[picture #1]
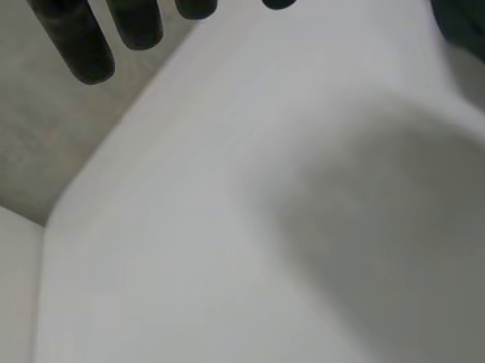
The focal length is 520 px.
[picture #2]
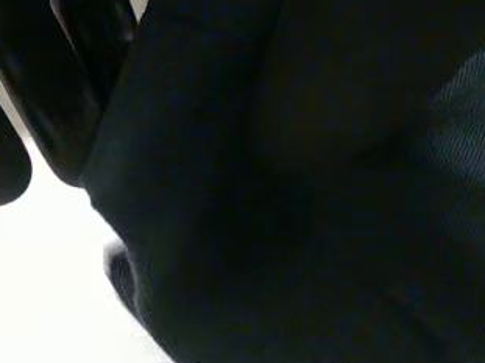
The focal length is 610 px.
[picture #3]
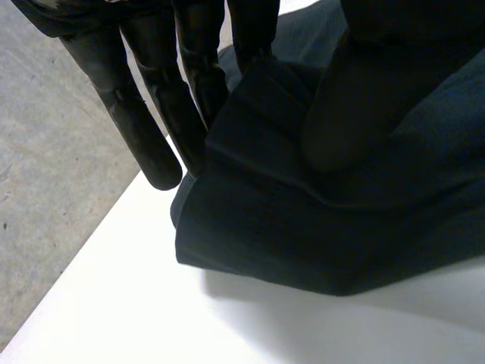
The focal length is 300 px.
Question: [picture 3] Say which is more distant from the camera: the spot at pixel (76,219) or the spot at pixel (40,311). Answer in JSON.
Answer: {"result": "spot at pixel (76,219)"}

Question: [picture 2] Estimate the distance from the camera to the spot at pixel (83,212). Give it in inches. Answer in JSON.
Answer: {"result_in": 21.7}

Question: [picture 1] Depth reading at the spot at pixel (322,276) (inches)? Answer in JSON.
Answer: {"result_in": 8.7}

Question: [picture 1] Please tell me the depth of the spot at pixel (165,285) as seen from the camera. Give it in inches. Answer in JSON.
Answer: {"result_in": 12.8}

